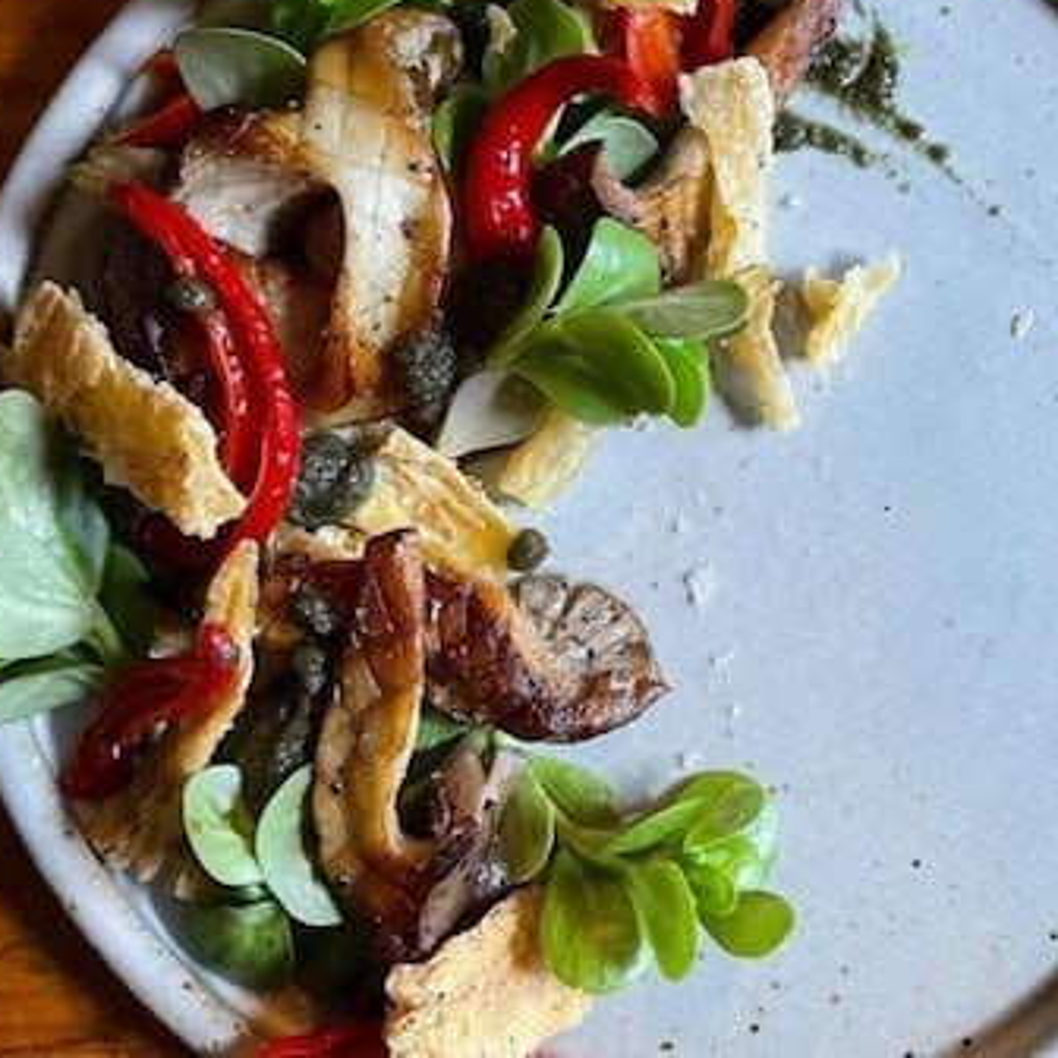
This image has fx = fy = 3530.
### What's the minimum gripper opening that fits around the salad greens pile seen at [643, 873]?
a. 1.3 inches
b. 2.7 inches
a

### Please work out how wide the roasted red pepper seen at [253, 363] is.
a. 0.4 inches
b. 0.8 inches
a

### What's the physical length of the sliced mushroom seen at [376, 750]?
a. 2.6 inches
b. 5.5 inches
a

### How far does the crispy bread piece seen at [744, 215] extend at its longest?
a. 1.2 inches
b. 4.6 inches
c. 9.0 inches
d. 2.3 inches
d

